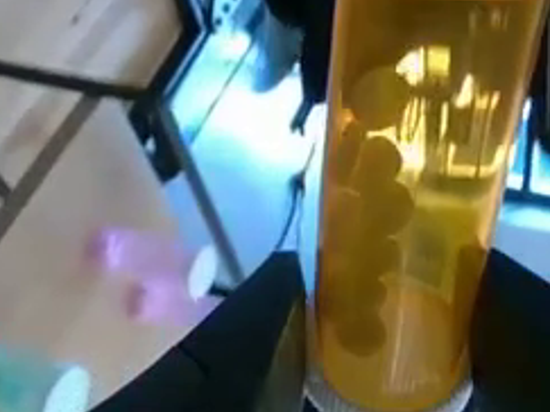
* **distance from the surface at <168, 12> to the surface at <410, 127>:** 25.1 in
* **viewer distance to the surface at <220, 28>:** 29.0 in
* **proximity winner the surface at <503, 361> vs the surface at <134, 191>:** The surface at <503, 361>
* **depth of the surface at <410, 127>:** 3.4 in
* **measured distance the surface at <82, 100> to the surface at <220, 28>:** 15.0 in
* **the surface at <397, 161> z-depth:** 3.5 in
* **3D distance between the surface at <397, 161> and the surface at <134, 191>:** 13.8 in
